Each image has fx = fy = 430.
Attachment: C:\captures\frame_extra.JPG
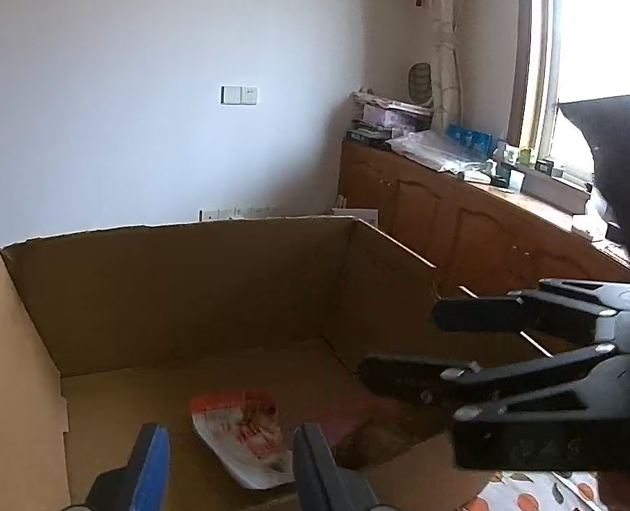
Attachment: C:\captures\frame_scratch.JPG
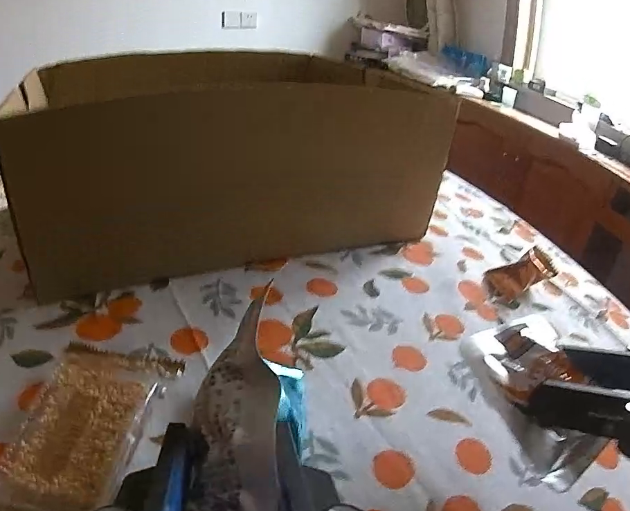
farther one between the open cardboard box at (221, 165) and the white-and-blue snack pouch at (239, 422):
open cardboard box
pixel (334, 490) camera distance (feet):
0.3
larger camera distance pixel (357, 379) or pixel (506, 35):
pixel (506, 35)
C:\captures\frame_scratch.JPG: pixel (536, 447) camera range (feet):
0.5
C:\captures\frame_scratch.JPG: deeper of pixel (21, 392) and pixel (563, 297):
pixel (563, 297)
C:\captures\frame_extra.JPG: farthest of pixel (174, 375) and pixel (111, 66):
pixel (111, 66)
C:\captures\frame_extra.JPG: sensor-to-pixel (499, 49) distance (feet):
5.6
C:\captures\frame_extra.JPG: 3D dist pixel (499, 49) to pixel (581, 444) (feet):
6.8
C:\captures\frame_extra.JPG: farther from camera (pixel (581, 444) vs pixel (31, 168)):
pixel (31, 168)
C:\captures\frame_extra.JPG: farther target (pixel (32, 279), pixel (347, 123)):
pixel (347, 123)
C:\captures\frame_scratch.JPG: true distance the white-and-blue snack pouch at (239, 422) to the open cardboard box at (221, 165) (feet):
0.5
